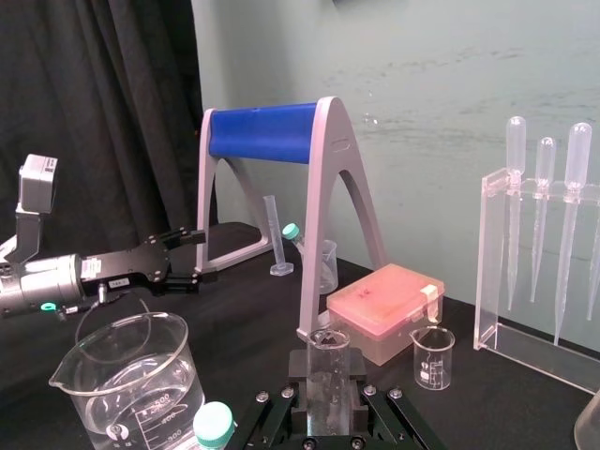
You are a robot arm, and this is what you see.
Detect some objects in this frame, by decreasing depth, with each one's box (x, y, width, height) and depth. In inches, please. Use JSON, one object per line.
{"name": "tube with teal cap", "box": [281, 223, 57, 71], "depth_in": 21.7}
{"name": "small glass beaker", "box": [320, 240, 18, 54], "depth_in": 21.5}
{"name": "clear acrylic rack", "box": [473, 168, 127, 226], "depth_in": 15.8}
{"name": "pink lidded plastic box", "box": [327, 264, 117, 102], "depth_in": 15.6}
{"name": "blue and white stand", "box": [196, 97, 191, 241], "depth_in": 15.5}
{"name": "small glass beaker", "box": [410, 326, 46, 64], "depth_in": 14.4}
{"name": "plastic transfer pipette", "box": [506, 116, 20, 194], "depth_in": 12.2}
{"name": "plastic transfer pipette", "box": [531, 137, 25, 166], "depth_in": 11.9}
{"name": "plastic transfer pipette", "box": [554, 123, 38, 222], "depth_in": 11.1}
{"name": "small glass beaker", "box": [49, 312, 155, 138], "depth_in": 9.8}
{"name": "tube with teal cap", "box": [193, 401, 42, 49], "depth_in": 7.8}

